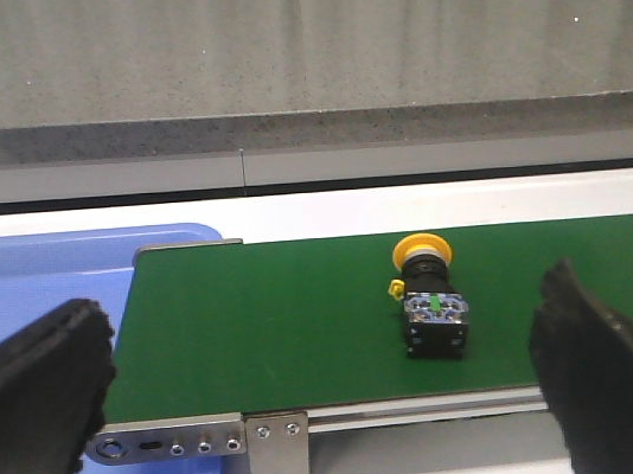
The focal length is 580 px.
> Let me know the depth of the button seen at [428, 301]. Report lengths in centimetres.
34.0 cm
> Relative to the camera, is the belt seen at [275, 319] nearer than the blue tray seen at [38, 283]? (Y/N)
Y
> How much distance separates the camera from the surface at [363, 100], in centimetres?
59.1 cm
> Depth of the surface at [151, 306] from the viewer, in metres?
0.385 m
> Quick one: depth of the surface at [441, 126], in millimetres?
598 mm
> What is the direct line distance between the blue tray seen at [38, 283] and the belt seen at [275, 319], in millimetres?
247 mm
